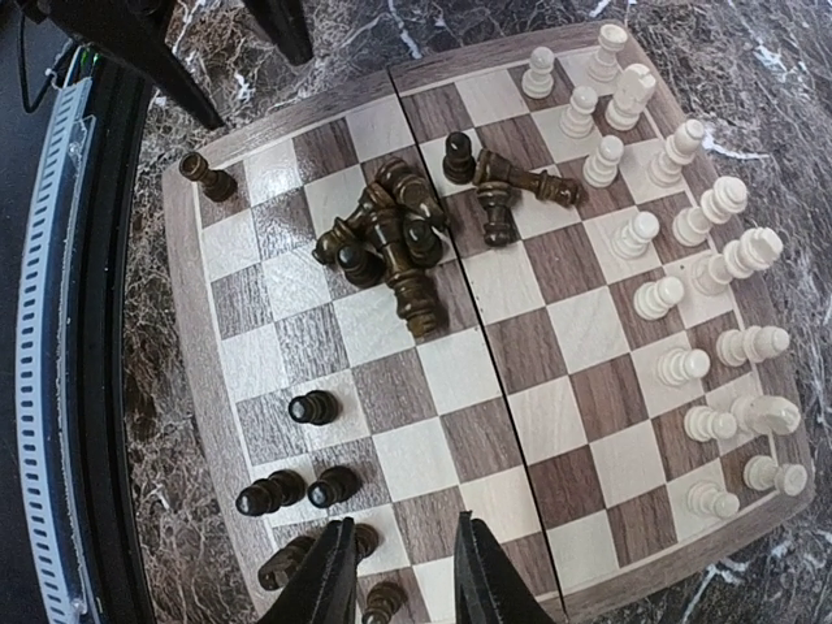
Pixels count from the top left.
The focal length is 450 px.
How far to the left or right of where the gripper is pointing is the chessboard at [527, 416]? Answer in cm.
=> right: 5.0 centimetres
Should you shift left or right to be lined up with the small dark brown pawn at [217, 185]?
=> left
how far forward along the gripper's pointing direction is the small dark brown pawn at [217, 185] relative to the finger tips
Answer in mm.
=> ~152 millimetres
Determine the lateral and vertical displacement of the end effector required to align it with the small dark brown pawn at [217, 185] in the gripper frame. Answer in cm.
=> left: 9.5 centimetres / up: 5.7 centimetres
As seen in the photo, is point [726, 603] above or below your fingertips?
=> below
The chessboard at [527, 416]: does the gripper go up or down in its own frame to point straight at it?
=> down
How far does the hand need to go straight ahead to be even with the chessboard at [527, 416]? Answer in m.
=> ~0.079 metres
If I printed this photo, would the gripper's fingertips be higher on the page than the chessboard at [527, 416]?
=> no
